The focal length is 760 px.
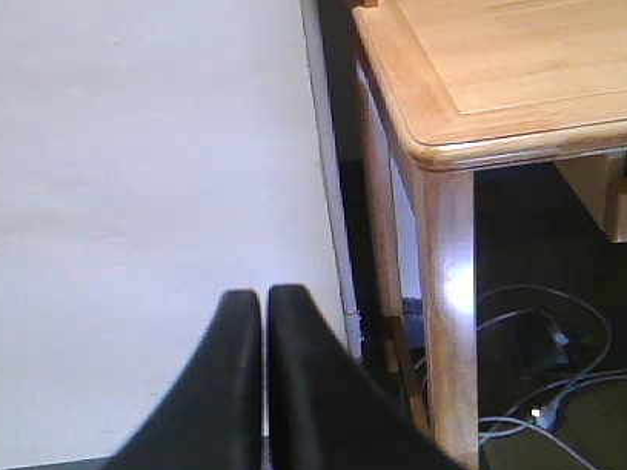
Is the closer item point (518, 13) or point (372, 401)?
point (372, 401)

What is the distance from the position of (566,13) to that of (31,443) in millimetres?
924

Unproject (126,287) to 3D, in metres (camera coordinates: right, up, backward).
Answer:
(-0.239, -0.068, -0.974)

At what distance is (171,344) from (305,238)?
0.246m

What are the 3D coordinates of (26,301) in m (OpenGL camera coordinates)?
(-0.368, -0.086, -0.974)

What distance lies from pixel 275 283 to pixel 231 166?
0.180m

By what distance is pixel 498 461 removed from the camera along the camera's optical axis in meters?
1.245

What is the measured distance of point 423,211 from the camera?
1.959ft

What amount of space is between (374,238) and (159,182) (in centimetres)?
45.5

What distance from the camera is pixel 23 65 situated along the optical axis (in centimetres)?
78.4

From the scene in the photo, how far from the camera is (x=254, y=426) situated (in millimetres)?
83

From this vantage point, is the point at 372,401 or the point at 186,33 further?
the point at 186,33

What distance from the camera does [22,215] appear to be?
2.943 feet

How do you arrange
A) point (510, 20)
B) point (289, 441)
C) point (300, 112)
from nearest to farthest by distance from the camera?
point (289, 441)
point (510, 20)
point (300, 112)

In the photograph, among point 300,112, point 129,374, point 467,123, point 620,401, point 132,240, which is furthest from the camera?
point 620,401

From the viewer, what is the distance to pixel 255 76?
2.674 feet

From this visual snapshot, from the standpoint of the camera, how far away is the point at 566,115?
21.84 inches

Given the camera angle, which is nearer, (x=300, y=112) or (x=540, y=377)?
(x=300, y=112)

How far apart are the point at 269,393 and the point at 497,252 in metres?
1.552

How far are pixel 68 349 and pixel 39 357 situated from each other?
1.68 inches

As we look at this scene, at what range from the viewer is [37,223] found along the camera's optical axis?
35.63 inches

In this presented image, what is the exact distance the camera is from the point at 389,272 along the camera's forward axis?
1.271m

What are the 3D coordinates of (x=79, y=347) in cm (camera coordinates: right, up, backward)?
(-31.5, -15.1, -102.9)
